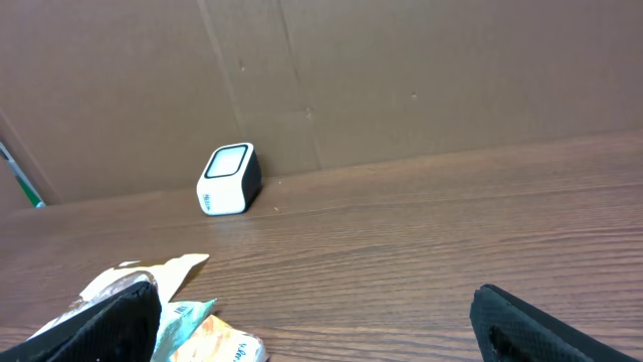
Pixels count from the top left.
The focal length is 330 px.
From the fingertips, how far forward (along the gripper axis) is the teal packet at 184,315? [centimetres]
approx. 17.8cm
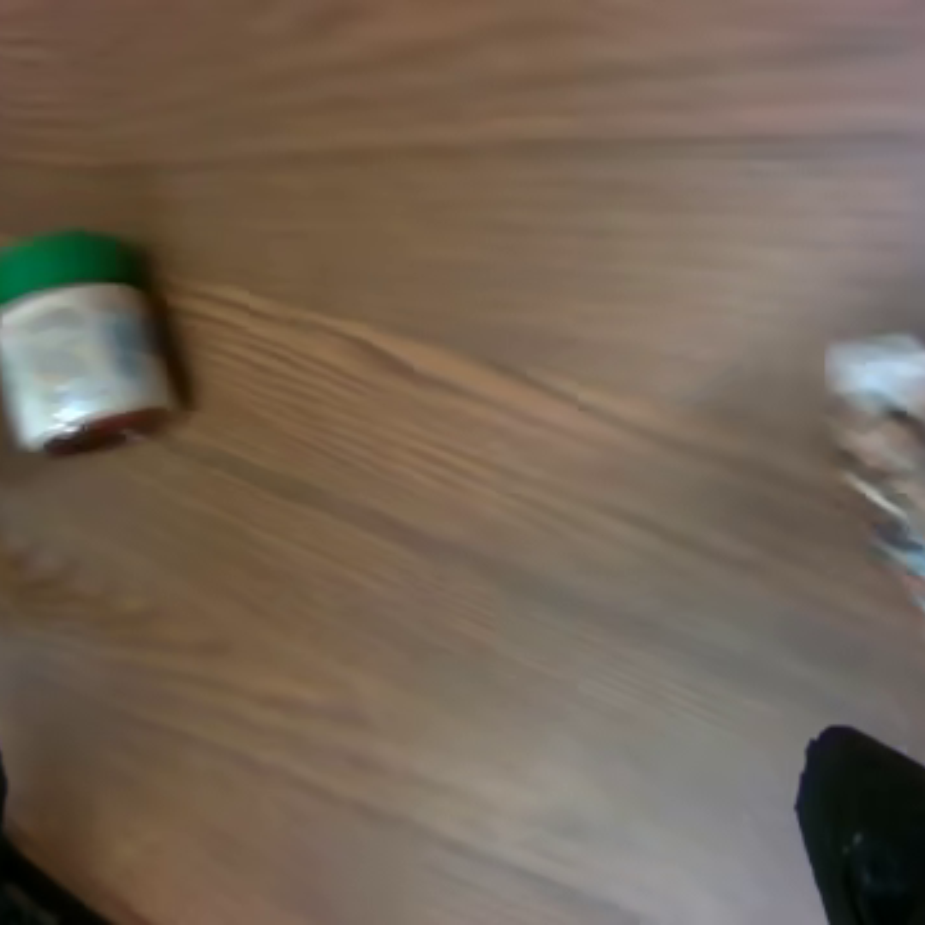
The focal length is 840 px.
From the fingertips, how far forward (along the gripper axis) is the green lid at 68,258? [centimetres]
approx. 28.1cm
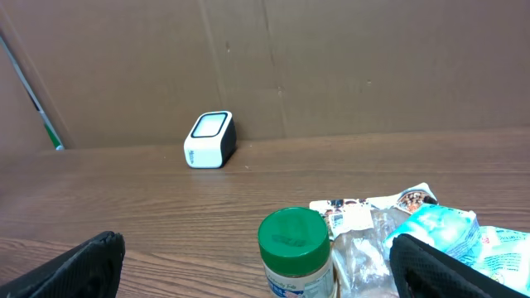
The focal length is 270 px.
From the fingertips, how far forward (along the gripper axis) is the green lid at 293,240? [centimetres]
approx. 10.8cm
